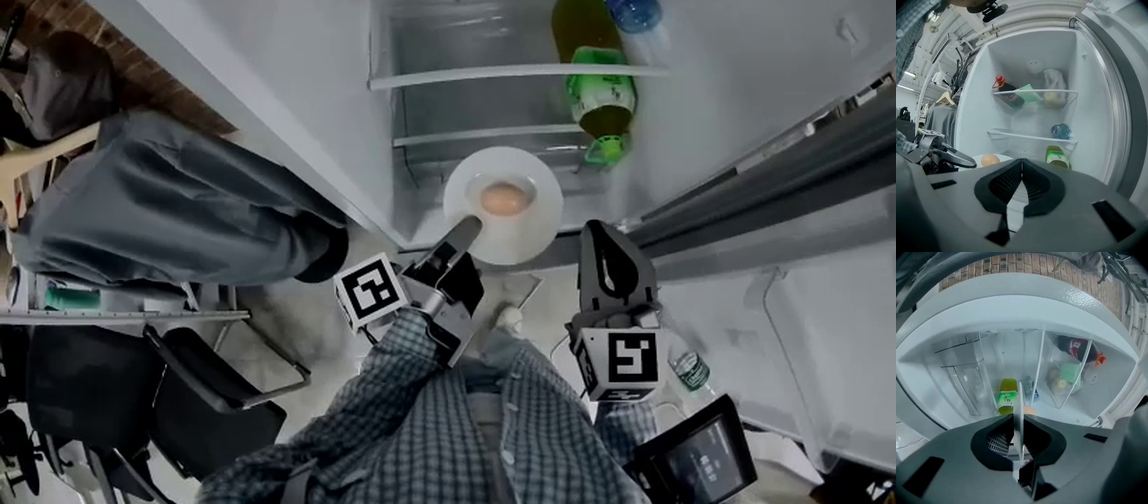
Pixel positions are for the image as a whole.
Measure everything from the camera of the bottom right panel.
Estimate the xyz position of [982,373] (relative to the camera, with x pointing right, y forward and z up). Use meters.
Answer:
(-0.119, 0.209, 0.014)

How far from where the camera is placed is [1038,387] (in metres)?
0.568

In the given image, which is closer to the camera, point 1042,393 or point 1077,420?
point 1077,420

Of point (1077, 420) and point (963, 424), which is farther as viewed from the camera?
point (1077, 420)

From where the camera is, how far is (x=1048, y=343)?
456mm

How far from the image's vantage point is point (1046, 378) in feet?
1.959

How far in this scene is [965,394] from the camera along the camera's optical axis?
22.8 centimetres

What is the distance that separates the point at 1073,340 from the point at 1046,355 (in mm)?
228

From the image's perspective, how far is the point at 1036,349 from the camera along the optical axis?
0.472 m

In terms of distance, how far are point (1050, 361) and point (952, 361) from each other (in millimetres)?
562

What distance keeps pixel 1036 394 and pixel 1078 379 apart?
9.29 inches

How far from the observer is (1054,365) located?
1.786ft

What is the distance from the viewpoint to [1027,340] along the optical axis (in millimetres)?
431

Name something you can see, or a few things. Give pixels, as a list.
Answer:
- plate [1019, 409]
- egg [1029, 410]

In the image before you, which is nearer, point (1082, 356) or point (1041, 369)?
point (1082, 356)

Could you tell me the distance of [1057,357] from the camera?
517mm

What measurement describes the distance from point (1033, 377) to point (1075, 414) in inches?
15.64

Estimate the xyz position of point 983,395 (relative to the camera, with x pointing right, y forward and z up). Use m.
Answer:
(-0.146, 0.257, -0.067)
